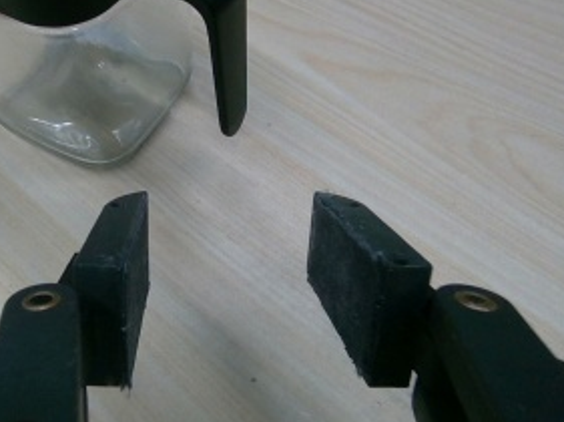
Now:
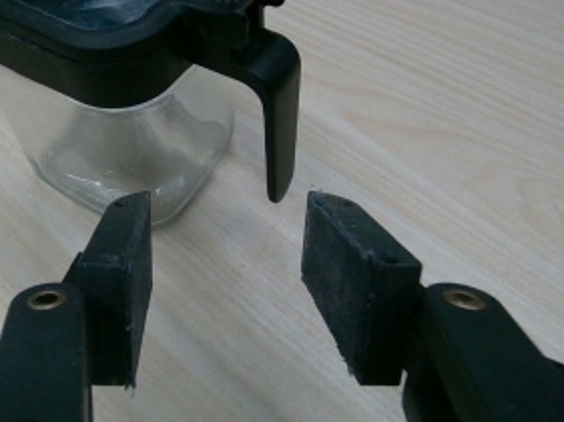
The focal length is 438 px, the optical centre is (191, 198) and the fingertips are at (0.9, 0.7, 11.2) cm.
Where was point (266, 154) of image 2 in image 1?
[216, 88]
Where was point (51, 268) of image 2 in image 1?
[6, 207]
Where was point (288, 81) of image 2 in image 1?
[232, 0]
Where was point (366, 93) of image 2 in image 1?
[326, 37]
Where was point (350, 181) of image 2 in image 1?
[306, 120]
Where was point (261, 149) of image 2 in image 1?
[212, 85]
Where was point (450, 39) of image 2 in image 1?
out of view
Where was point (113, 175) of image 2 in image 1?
[68, 115]
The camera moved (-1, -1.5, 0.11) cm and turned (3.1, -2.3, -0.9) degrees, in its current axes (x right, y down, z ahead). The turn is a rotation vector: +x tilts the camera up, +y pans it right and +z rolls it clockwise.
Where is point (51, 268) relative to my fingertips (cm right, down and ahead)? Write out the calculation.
In image 1: (6, 207)
Lens distortion: small
Corrected for the turn = (6, 207) rotated by (-3.1, 2.3, 0.9) degrees = (26, 228)
Shift in y = 228 - 268 = -40 px
Pixels from centre = 228 - 198 = 30 px
Depth = (focal length * move down - pixels from centre * move ahead) / shift = (438 * (-1.5) - 30 * 0.11) / (-40) = (-657 - 3.3) / (-40) = -660.3 / (-40) = 16.5 cm
Right of the camera = (x - centre x) * depth / focal length = (51 - 191) * 16.5 / 438 = -5.3 cm
Down from the camera = (y - centre y) * depth / focal length = (268 - 198) * 16.5 / 438 = 2.6 cm
From the fingertips = (right, down, depth) - fingertips = (-5.3, 2.6, 16.5) - (0.9, 0.7, 11.2) = (-6.2, 1.9, 5.3) cm
Is that point where the fingertips would close? no
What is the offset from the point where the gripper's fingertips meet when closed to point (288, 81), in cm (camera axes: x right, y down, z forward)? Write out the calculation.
In image 1: (232, 0)
Lens distortion: small
Corrected for the turn = (232, 0) rotated by (-3.1, 2.3, 0.9) degrees = (252, 28)
Shift in y = 28 - 81 = -53 px
Pixels from centre = 28 - 198 = -170 px
Depth = (focal length * move down - pixels from centre * move ahead) / shift = (438 * (-1.5) - (-170) * 0.11) / (-53) = (-657 - (-18.7)) / (-53) = -638.3 / (-53) = 12.0 cm
Right of the camera = (x - centre x) * depth / focal length = (288 - 191) * 12.0 / 438 = 2.7 cm
Down from the camera = (y - centre y) * depth / focal length = (81 - 198) * 12.0 / 438 = -3.2 cm
From the fingertips = (right, down, depth) - fingertips = (2.7, -3.2, 12.0) - (0.9, 0.7, 11.2) = (1.8, -3.9, 0.8) cm
Is that point where the fingertips would close? no
